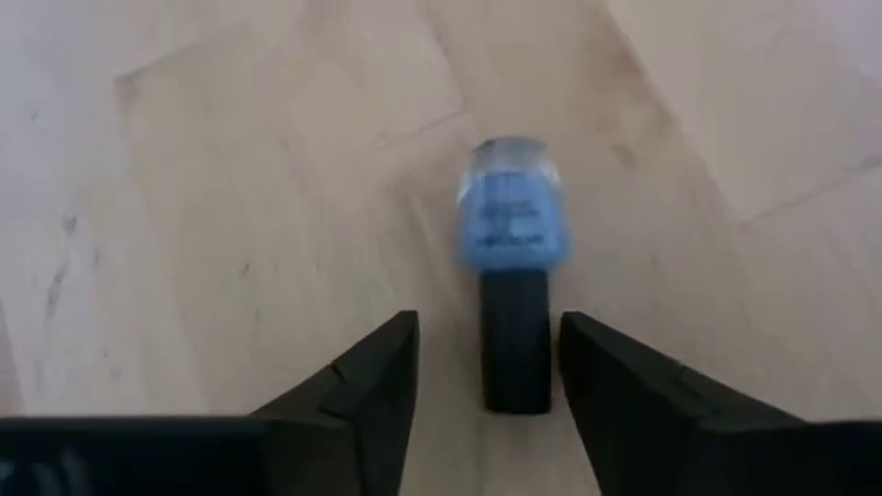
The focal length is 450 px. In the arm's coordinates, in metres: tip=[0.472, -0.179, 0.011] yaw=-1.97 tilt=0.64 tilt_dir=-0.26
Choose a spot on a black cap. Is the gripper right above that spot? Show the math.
Black cap: pixel (516, 329)
Spot straight below the gripper: (487, 325)
Gap right in the image ≈ 0.006 m
Gap up in the image ≈ -0.002 m
Image right, in the arm's axes = (cos(yaw), sin(yaw)) = (cos(-1.97), sin(-1.97)) = (-0.389, -0.921)
Image up, in the arm's axes = (-sin(yaw), cos(yaw)) = (0.921, -0.389)
Move = gap right × image right + gap up × image up = 0.006 × (-0.389, -0.921) + (-0.002) × (0.921, -0.389) = (-0.004, -0.005) m
Target = tip + move = (0.472, -0.179) + (-0.004, -0.005) = (0.468, -0.184) m
Distance to move = √((-0.004)² + (-0.005)²) = 0.006 m
Lined up (within 0.02 m)? 0.006 < 0.02, so yes
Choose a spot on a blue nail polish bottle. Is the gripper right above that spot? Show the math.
Blue nail polish bottle: pixel (513, 221)
Spot straight below the gripper: (487, 325)
Gap right in the image ≈ 0.006 m
Gap up in the image ≈ 0.020 m
Image right, in the arm's axes = (cos(yaw), sin(yaw)) = (cos(-1.97), sin(-1.97)) = (-0.389, -0.921)
Image up, in the arm's axes = (-sin(yaw), cos(yaw)) = (0.921, -0.389)
Move = gap right × image right + gap up × image up = 0.006 × (-0.389, -0.921) + 0.020 × (0.921, -0.389) = (0.016, -0.013) m
Target = tip + move = (0.472, -0.179) + (0.016, -0.013) = (0.488, -0.192) m
Distance to move = √(0.016² + (-0.013)²) = 0.021 m
Lined up (within 0.02 m)? 0.021 ≥ 0.02, so no
